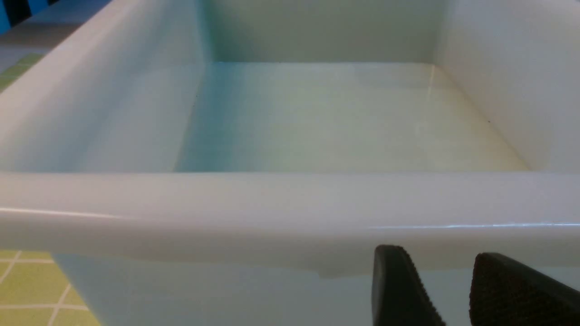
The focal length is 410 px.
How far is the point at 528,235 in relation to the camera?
0.400 ft

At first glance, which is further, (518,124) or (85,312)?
(518,124)

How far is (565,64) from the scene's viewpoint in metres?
0.323

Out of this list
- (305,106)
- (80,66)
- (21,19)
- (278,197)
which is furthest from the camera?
(21,19)

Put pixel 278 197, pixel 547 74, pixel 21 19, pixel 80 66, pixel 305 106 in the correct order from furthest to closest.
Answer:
pixel 21 19
pixel 305 106
pixel 547 74
pixel 80 66
pixel 278 197

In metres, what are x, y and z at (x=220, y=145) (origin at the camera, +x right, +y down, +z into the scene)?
(-0.071, -0.023, 0.410)

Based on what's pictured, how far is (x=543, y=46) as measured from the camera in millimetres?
349

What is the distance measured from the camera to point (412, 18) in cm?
52.6

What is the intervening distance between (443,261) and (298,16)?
0.458 meters

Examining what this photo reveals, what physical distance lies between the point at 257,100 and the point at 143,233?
37.8cm

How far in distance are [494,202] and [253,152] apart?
29.1 cm

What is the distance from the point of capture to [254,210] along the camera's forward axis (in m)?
0.127

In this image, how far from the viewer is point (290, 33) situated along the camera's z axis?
539 millimetres

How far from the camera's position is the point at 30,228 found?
12.5 centimetres

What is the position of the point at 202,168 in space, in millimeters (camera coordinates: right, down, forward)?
(-83, 1, 377)

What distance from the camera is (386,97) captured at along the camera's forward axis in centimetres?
50.0

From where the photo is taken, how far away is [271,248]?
4.88 inches

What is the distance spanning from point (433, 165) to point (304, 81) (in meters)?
0.214

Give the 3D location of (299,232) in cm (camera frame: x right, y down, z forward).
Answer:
(0.2, 1.9, 12.2)

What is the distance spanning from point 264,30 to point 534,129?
33.8 centimetres

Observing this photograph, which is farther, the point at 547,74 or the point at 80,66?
the point at 547,74

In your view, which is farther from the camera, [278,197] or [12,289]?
[12,289]

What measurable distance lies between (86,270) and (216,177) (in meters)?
0.084
